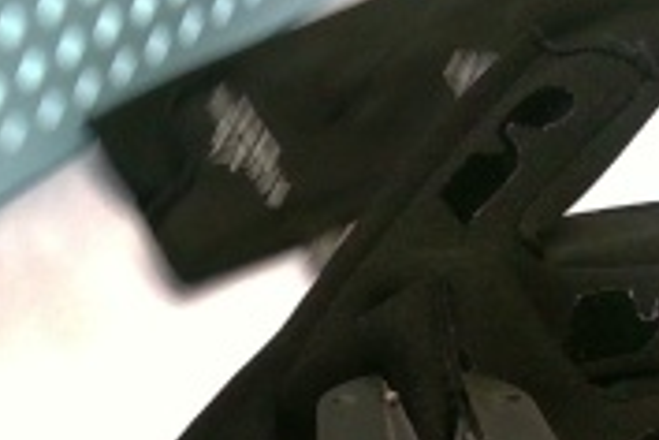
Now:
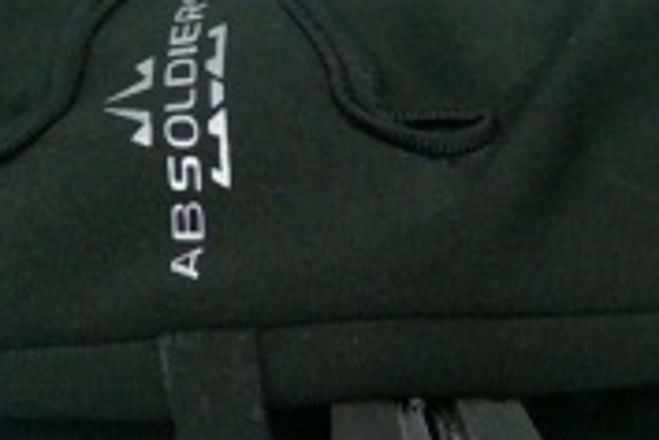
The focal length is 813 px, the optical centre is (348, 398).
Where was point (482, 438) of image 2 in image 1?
on the gripper
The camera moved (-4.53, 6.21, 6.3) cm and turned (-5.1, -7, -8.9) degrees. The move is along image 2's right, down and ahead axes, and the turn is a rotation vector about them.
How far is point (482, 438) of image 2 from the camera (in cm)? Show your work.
In image 1: it moves with the camera, so can't triangulate
Depth by eye ≈ 8.2 cm
